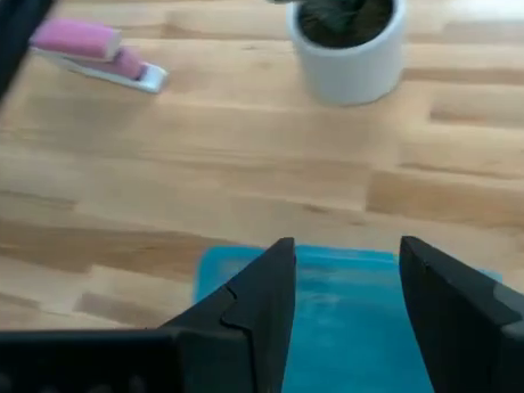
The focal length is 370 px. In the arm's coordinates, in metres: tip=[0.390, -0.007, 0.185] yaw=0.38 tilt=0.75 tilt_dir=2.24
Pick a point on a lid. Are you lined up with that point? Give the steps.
Lid: at (322, 308)
Going straight down, the gripper lands at: (396, 298)
Gap right in the picture ≈ -0.058 m
Gap up in the picture ≈ -0.007 m
Picture right, in the arm's axes = (cos(yaw), sin(yaw)) = (cos(0.38), sin(0.38)) = (0.929, 0.371)
Picture up, in the arm's axes = (-sin(yaw), cos(yaw)) = (-0.371, 0.929)
Move = gap right × picture right + gap up × picture up = -0.058 × (0.929, 0.371) + (-0.007) × (-0.371, 0.929) = (-0.051, -0.028) m
Goal = tip + move = (0.390, -0.007) + (-0.051, -0.028) = (0.339, -0.035) m
Distance to move = √((-0.051)² + (-0.028)²) = 0.058 m
Lined up (within 0.02 m)? 0.058 ≥ 0.02, so no
